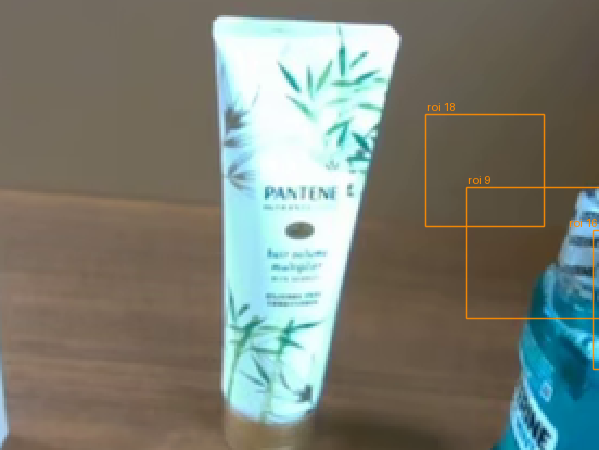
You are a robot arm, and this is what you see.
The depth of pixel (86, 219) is 58.7 cm.
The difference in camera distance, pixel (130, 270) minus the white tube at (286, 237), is 20.9 cm.
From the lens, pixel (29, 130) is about 60.3 cm away.
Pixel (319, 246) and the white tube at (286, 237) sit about 1.6 cm from each other.
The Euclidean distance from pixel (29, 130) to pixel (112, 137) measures 6.9 cm.
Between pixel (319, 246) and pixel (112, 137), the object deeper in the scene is pixel (112, 137).
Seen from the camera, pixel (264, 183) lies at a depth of 30.1 cm.
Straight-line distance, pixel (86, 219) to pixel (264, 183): 32.7 cm.
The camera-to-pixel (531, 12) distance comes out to 57.0 cm.
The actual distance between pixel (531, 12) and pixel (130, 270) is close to 36.8 cm.
